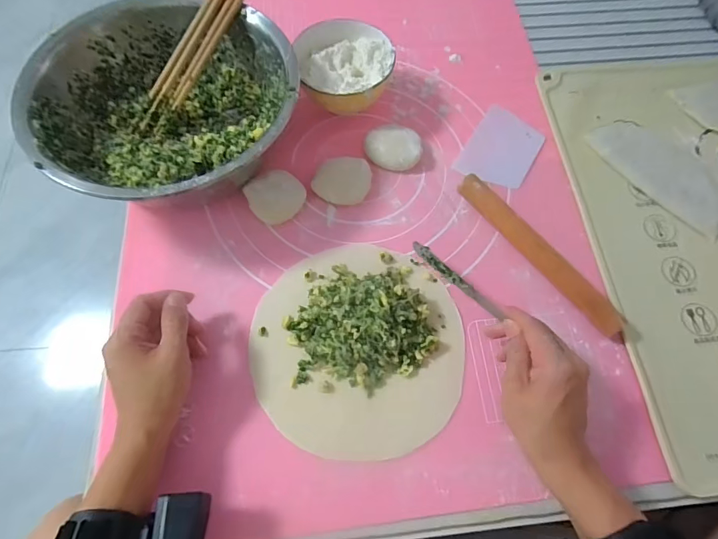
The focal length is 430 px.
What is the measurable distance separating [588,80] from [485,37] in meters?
0.147

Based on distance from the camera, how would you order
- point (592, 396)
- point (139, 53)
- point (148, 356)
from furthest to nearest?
1. point (139, 53)
2. point (592, 396)
3. point (148, 356)

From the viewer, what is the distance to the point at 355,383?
0.393 metres

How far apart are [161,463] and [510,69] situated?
0.587 m

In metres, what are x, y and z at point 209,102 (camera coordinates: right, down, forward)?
(-0.180, -0.202, 0.524)

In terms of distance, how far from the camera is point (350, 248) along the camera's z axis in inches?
17.87

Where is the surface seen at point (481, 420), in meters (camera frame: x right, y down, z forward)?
(0.111, 0.136, 0.385)

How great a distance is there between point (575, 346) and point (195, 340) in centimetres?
36.2

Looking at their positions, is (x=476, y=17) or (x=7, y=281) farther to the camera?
(x=7, y=281)

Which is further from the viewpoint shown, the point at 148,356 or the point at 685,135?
the point at 685,135

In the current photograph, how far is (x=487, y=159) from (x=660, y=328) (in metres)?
0.253

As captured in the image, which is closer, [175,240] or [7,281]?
[175,240]

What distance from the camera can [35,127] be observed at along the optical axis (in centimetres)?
41.3

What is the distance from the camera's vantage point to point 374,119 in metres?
0.520

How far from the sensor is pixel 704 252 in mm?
446

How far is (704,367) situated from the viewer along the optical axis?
0.406 metres

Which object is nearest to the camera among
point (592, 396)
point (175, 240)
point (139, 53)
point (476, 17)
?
point (592, 396)

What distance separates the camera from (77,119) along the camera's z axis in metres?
0.476

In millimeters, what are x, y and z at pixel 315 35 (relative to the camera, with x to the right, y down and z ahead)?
(-50, -275, 502)

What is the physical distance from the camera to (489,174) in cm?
49.0

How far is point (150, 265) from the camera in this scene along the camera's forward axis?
0.447 metres

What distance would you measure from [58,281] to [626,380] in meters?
1.036

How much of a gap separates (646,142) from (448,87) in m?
0.246
